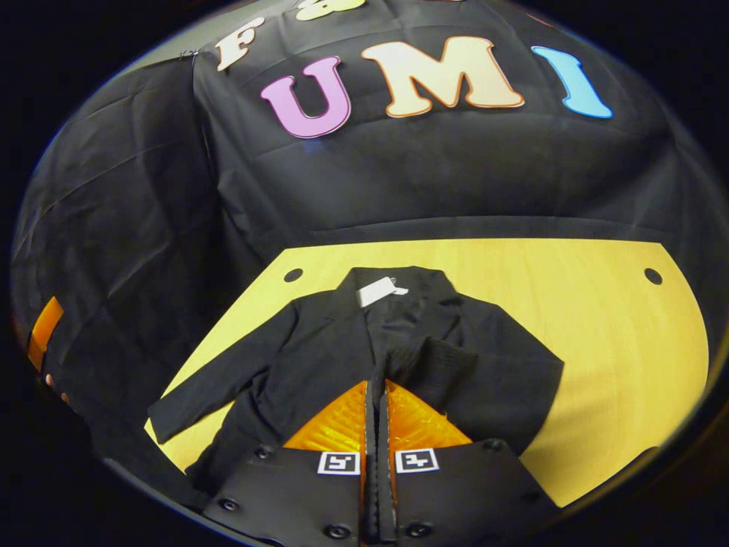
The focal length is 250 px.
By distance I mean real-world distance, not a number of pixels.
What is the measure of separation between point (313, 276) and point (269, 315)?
0.490 feet

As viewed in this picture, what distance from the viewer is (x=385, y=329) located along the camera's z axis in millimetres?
390

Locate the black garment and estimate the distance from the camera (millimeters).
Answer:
(344, 342), 382 millimeters

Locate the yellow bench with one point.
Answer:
[610,342]

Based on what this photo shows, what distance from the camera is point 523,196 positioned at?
550 mm

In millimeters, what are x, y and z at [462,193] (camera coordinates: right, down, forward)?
(264, -256, 622)

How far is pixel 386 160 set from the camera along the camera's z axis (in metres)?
0.635

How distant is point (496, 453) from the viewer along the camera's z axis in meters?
0.052

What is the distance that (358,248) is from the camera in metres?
0.647

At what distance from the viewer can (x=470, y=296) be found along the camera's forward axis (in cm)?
38.7

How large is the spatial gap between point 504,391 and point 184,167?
3.601ft

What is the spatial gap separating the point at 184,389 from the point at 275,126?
84.3cm

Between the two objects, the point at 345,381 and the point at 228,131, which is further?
the point at 228,131

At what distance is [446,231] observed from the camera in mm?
717

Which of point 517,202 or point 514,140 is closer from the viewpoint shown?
point 514,140

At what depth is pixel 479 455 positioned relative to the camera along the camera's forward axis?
0.177ft

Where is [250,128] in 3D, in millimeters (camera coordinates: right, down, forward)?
(-389, -579, 663)

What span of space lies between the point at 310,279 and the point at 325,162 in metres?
0.422

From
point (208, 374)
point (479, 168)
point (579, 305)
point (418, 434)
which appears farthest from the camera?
point (479, 168)
